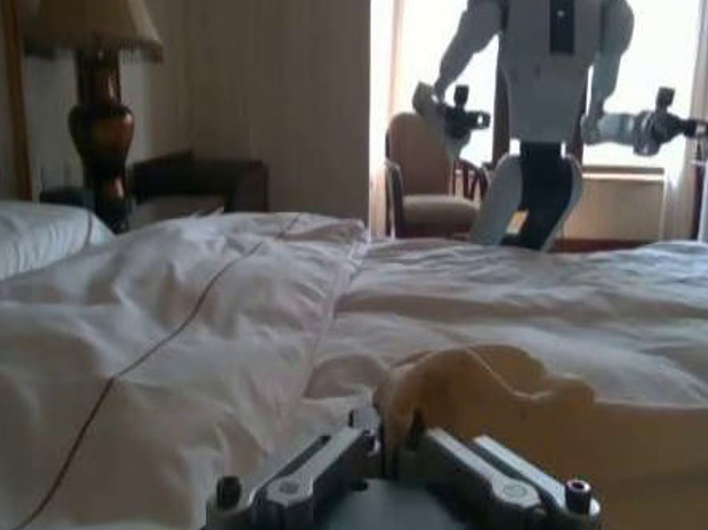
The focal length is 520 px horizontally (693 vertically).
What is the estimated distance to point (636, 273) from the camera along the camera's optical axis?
46.74 inches

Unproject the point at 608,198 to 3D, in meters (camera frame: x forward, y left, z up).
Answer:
(4.126, -2.036, 0.400)

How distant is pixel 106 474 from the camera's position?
42.9cm

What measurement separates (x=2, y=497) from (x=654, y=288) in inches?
44.48

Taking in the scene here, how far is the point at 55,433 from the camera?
1.540 feet

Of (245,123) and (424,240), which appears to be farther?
(245,123)

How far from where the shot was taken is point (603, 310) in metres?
0.946

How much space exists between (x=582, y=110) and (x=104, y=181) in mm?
1656

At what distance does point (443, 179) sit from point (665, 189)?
6.587 ft

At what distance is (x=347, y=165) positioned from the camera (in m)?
3.240

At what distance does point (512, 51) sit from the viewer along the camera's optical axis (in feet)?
5.235

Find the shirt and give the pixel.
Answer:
(513, 387)

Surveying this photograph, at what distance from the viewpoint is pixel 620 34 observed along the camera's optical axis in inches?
64.16

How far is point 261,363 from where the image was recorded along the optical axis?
62.1 cm

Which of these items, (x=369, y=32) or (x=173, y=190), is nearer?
(x=173, y=190)

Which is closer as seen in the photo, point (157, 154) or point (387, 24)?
point (157, 154)

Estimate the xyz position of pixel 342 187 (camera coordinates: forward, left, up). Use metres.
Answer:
(3.252, 0.070, 0.366)

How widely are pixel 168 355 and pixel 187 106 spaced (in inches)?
110.56
